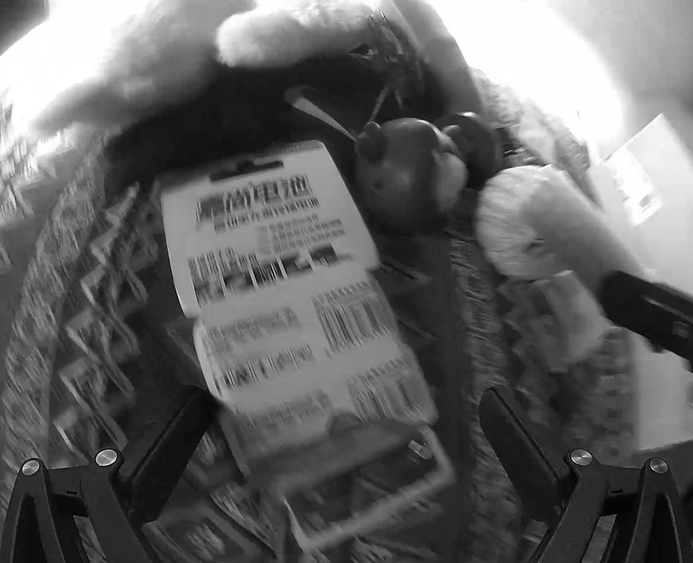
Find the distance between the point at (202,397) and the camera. 3.5 inches.
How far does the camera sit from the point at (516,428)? 2.6 inches.
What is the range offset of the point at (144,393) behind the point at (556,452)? 1.5 inches.
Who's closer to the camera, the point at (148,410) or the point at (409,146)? The point at (148,410).
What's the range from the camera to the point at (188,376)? 3.8 inches.
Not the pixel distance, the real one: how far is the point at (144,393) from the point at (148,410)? 0.3 inches.
